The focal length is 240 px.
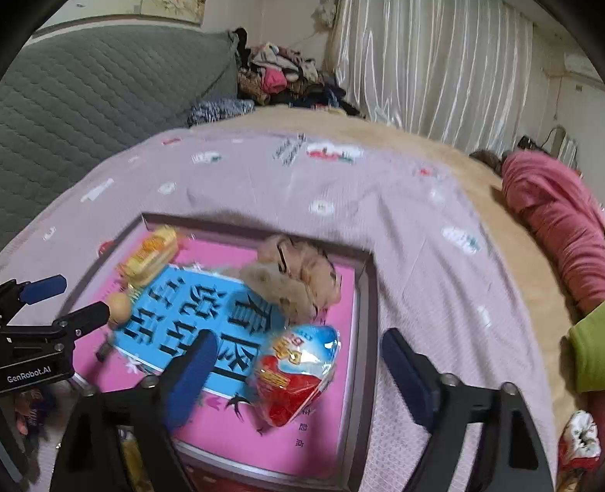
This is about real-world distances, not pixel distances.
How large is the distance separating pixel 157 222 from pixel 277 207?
0.171 meters

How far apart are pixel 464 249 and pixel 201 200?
1.363 feet

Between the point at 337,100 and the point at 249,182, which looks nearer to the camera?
the point at 249,182

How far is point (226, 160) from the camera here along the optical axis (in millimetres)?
466

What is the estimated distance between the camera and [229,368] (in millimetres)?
167

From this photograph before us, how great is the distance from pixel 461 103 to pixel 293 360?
107.55 inches

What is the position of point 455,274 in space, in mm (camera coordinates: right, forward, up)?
(202, 265, -33)

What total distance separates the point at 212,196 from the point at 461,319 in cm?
37.8

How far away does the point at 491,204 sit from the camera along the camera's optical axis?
0.527 meters

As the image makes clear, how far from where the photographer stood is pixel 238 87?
1293 millimetres

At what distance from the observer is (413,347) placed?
188 mm

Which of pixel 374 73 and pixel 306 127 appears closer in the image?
pixel 306 127

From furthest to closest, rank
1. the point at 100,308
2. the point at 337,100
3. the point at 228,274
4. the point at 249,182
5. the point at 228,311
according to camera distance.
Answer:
the point at 337,100, the point at 249,182, the point at 228,274, the point at 228,311, the point at 100,308

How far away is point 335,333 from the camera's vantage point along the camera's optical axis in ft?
0.496

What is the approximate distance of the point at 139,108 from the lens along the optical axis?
2.076 ft

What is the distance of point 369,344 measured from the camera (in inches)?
6.96

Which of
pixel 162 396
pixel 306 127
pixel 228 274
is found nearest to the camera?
pixel 162 396

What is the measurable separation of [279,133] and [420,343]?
656 mm

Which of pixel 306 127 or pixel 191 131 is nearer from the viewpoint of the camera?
pixel 191 131

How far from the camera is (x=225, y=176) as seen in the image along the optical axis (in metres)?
0.403

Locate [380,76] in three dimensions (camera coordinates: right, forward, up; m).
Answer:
(0.707, 1.693, 1.575)

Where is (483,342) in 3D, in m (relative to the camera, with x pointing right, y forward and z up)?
(0.200, 0.187, -0.100)

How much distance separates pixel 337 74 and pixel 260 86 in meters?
0.970
